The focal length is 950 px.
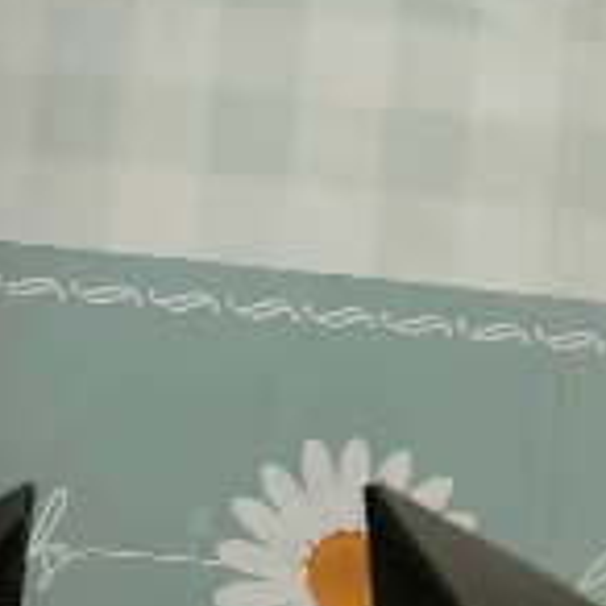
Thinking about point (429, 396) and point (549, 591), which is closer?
point (549, 591)

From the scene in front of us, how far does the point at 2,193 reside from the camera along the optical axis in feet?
1.396

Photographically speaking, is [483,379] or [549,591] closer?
[549,591]

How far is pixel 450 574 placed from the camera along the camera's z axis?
0.502ft

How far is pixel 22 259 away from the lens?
16.73 inches

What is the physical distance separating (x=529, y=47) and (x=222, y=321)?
7.64 inches

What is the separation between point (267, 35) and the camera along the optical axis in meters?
0.449

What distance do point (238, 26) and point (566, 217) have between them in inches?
6.96

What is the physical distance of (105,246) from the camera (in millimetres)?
431

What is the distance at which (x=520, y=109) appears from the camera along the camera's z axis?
464 millimetres

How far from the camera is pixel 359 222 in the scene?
0.449m

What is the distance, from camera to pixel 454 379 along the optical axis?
0.448 meters

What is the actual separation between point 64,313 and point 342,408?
0.135 metres

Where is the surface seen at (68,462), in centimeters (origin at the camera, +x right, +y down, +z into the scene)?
(-10.5, 7.2, 42.0)

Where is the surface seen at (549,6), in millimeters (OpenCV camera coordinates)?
(115, -140, 470)

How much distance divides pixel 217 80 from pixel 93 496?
0.200m

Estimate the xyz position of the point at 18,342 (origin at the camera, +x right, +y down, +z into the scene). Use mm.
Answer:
(-129, 18, 421)

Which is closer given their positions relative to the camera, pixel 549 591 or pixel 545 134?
pixel 549 591

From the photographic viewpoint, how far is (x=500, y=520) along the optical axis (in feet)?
1.459

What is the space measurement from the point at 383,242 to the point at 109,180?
130 mm

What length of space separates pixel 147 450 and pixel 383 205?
0.516 ft
